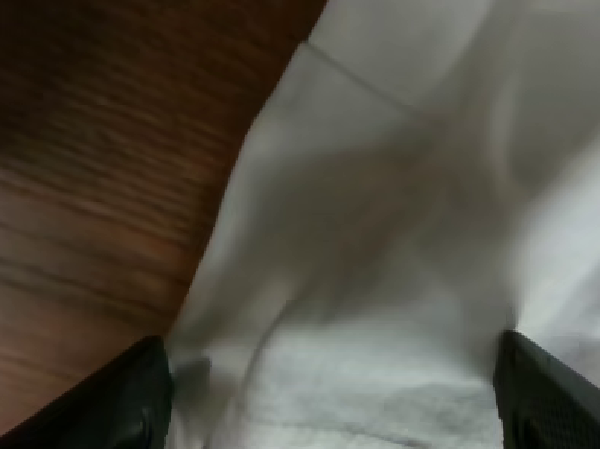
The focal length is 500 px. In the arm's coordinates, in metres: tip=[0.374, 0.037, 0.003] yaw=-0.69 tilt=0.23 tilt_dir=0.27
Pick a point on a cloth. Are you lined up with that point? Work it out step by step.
Cloth: pixel (529, 163)
Going straight down, the gripper lands at: (329, 341)
Error right in the picture ≈ 0.040 m
Error up in the picture ≈ 0.037 m
Picture right, in the arm's axes = (cos(yaw), sin(yaw)) = (cos(-0.69), sin(-0.69)) = (0.771, -0.637)
Picture up, in the arm's axes = (-sin(yaw), cos(yaw)) = (0.637, 0.771)
Move = error right * picture right + error up * picture up = 0.040 * (0.771, -0.637) + 0.037 * (0.637, 0.771) = (0.054, 0.003) m
Goal = tip + move = (0.374, 0.037) + (0.054, 0.003) = (0.428, 0.040) m
Length of the move = sqrt(0.054^2 + 0.003^2) = 0.054 m
Lined up (within 0.02 m)? 0.054 >= 0.02, so no
